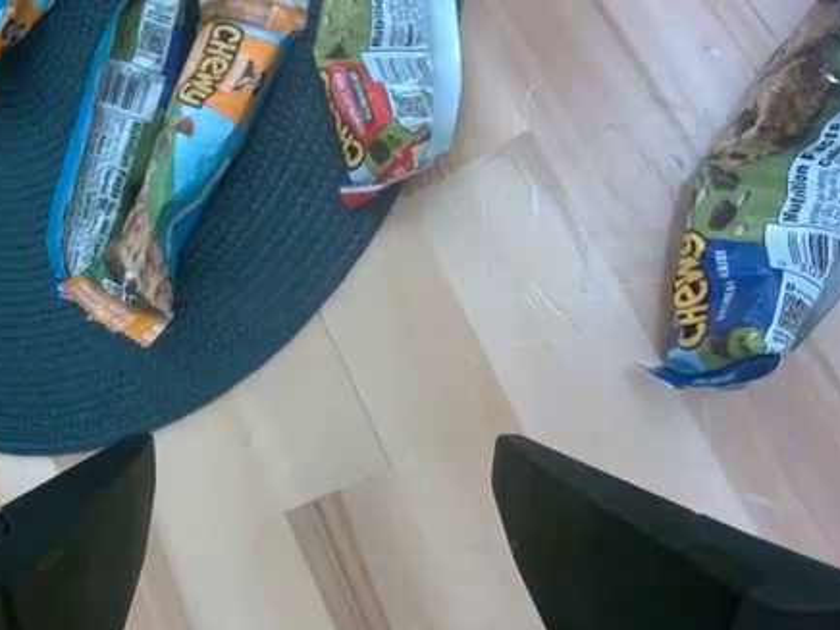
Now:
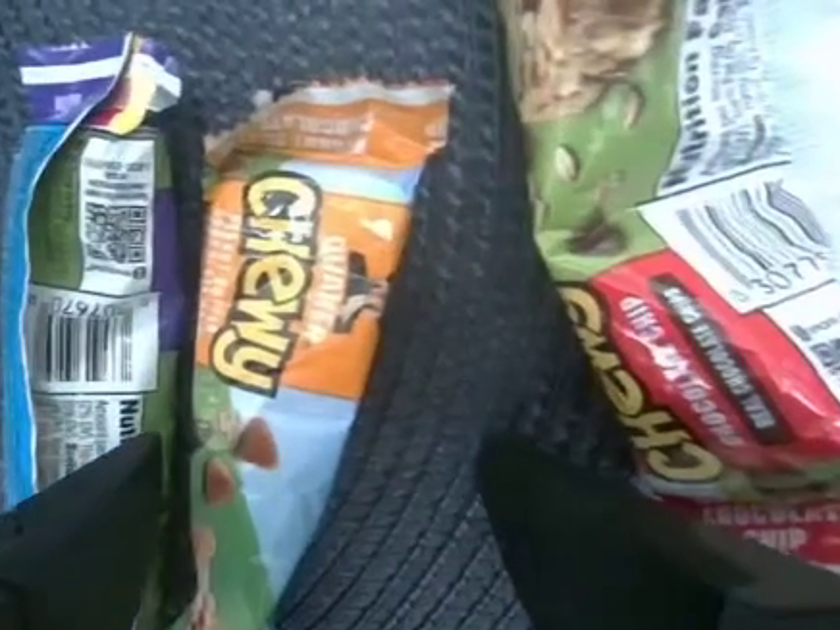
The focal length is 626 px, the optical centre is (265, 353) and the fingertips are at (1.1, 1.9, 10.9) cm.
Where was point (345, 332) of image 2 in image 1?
[237, 90]
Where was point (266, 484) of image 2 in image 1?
[186, 143]
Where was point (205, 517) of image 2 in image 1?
[156, 156]
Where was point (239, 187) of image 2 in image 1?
[210, 27]
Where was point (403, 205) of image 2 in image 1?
[276, 45]
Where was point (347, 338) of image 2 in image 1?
[237, 92]
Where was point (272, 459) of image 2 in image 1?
[191, 133]
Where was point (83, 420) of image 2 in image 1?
[113, 125]
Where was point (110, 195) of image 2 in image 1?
[155, 19]
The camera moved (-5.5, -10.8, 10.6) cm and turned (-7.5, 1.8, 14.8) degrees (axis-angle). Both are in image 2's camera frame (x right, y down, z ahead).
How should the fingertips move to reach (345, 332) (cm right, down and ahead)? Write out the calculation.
In image 1: (237, 90)
Lens distortion: small
With the camera's turn undone = (237, 90) rotated by (7.5, -1.8, -14.8) degrees = (133, 7)
Shift in y = 7 - 332 = -325 px
Pixels from centre = 7 - 353 = -346 px
Depth = (focal length * move down - pixels from centre * move ahead) / shift = (626 * (-10.8) - (-346) * 10.6) / (-325) = (-6760.8 - (-3667.6)) / (-325) = -3093.2 / (-325) = 9.5 cm
Right of the camera = (x - centre x) * depth / focal length = (345 - 265) * 9.5 / 626 = 1.2 cm
Down from the camera = (y - centre y) * depth / focal length = (332 - 353) * 9.5 / 626 = -0.3 cm
From the fingertips = (right, down, depth) - fingertips = (1.2, -0.3, 9.5) - (1.1, 1.9, 10.9) = (0.1, -2.2, -1.4) cm
Between the fingers? no
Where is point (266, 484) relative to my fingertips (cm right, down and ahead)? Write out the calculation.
In image 1: (186, 143)
Lens distortion: small
With the camera's turn undone = (186, 143) rotated by (7.5, -1.8, -14.8) degrees = (96, 79)
Shift in y = 79 - 484 = -405 px
Pixels from centre = 79 - 353 = -274 px
Depth = (focal length * move down - pixels from centre * move ahead) / shift = (626 * (-10.8) - (-274) * 10.6) / (-405) = (-6760.8 - (-2904.4)) / (-405) = -3856.4 / (-405) = 9.5 cm
Right of the camera = (x - centre x) * depth / focal length = (266 - 265) * 9.5 / 626 = 0.0 cm
Down from the camera = (y - centre y) * depth / focal length = (484 - 353) * 9.5 / 626 = 2.0 cm
From the fingertips = (right, down, depth) - fingertips = (0.0, 2.0, 9.5) - (1.1, 1.9, 10.9) = (-1.1, 0.1, -1.4) cm
Between the fingers? yes
